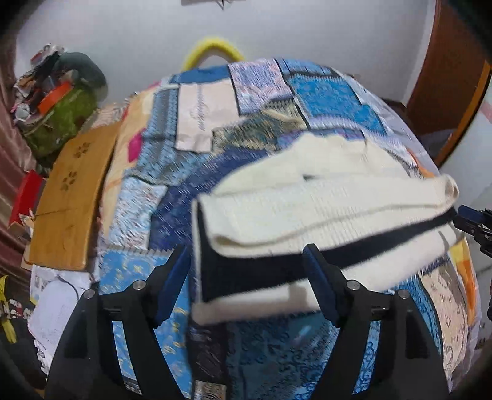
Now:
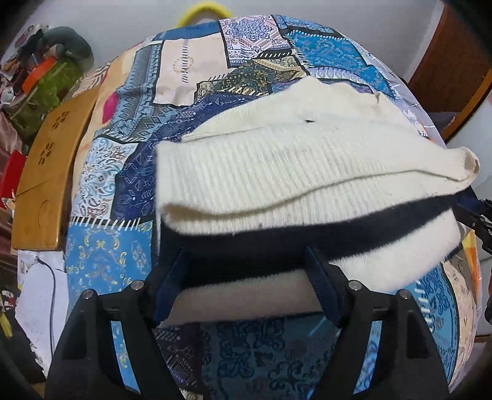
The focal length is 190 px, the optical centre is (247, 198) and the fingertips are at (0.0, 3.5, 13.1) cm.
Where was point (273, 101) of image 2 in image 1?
[279, 160]
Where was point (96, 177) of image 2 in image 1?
[133, 214]
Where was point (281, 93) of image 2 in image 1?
[285, 151]
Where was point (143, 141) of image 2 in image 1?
[172, 185]
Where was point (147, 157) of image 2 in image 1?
[178, 200]
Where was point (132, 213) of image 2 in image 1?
[167, 244]
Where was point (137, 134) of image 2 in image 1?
[165, 178]
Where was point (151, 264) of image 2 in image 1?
[186, 284]
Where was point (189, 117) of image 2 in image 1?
[213, 169]
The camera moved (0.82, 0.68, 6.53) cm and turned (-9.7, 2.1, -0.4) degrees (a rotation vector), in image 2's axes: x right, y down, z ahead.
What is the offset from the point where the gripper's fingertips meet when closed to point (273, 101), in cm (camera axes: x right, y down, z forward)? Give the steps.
Match in image 1: (279, 160)
Lens distortion: too large to triangulate
Estimated depth ≈ 18.3 cm
Right of the camera ≈ 2.8 cm
Down from the camera ≈ -10.4 cm
From the fingertips = (right, down, depth) - fingertips = (2.8, -10.4, 18.3) - (0.0, 3.5, 13.1) = (2.8, -13.9, 5.2) cm
Would closing now pinch that exact spot? no
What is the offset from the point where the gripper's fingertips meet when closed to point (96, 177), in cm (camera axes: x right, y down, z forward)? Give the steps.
Match in image 1: (133, 214)
Lens distortion: too large to triangulate
Estimated depth ≈ 19.3 cm
Right of the camera ≈ -20.2 cm
Down from the camera ≈ -2.8 cm
From the fingertips = (right, down, depth) - fingertips = (-20.2, -2.8, 19.3) - (0.0, 3.5, 13.1) = (-20.2, -6.3, 6.2) cm
Would closing now pinch that exact spot? no
